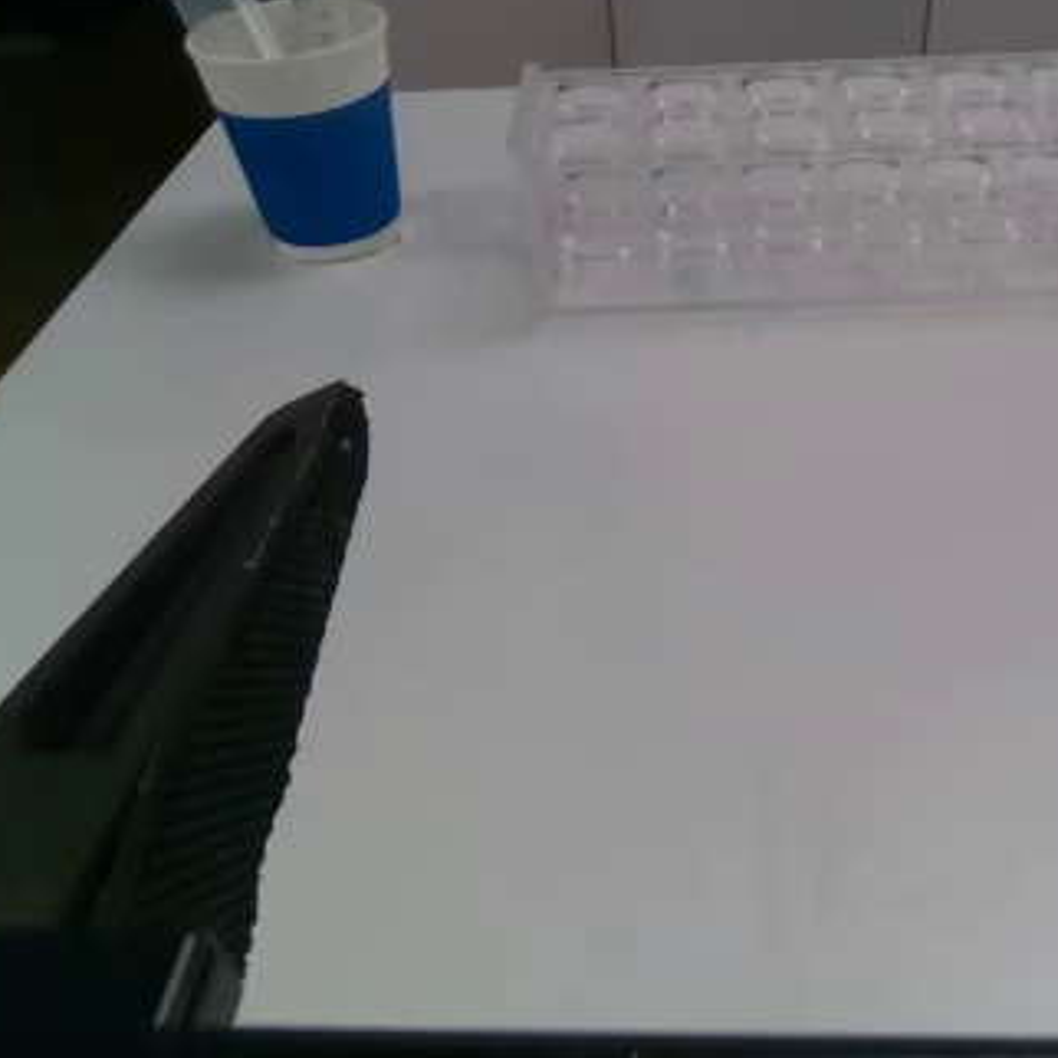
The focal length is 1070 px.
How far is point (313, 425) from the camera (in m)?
0.10
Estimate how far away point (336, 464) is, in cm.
10.8
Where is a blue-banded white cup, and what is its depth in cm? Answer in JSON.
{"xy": [300, 103], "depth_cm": 40.6}
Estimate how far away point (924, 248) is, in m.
0.41
